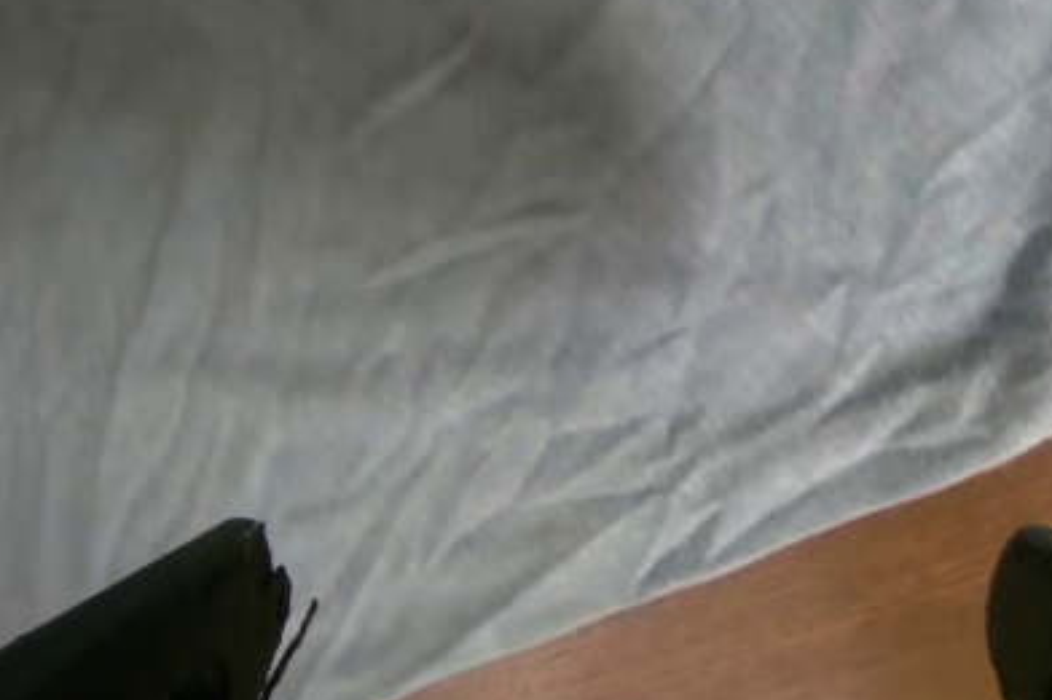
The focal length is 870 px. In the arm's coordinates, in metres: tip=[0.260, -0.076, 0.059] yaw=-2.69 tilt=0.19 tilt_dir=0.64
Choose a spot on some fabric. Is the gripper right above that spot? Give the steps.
Fabric: pixel (508, 172)
Spot straight below the gripper: (707, 273)
Offset right in the picture ≈ -0.036 m
Offset up in the picture ≈ 0.017 m
Picture right, in the arm's axes = (cos(yaw), sin(yaw)) = (cos(-2.69), sin(-2.69)) = (-0.900, -0.436)
Picture up, in the arm's axes = (-sin(yaw), cos(yaw)) = (0.436, -0.900)
Move = offset right × picture right + offset up × picture up = -0.036 × (-0.900, -0.436) + 0.017 × (0.436, -0.900) = (0.040, 0.000) m
New position = tip + move = (0.260, -0.076) + (0.040, 0.000) = (0.300, -0.076) m
Distance to move = √(0.040² + 0.000²) = 0.040 m
Lined up (within 0.02 m)? 0.040 ≥ 0.02, so no
